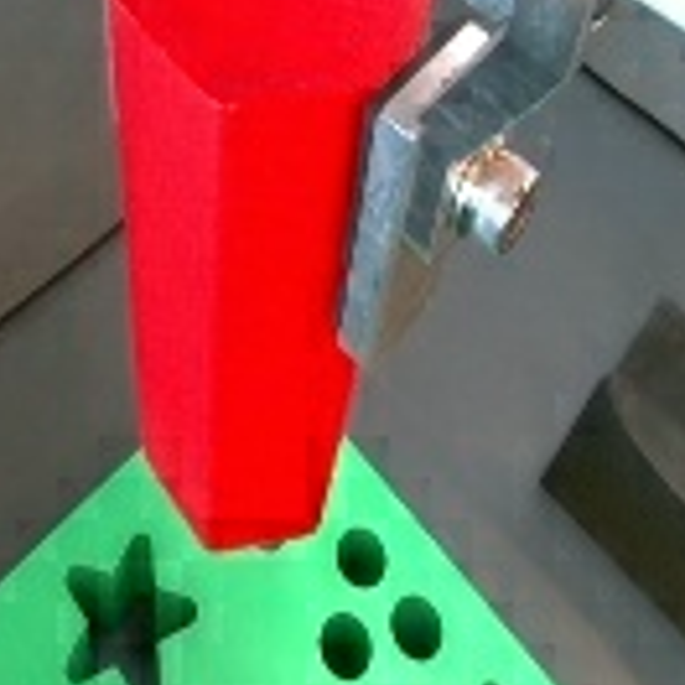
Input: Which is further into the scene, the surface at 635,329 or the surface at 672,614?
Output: the surface at 635,329
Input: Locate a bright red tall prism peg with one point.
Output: 236,210
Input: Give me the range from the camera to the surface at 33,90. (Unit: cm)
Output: 43 cm
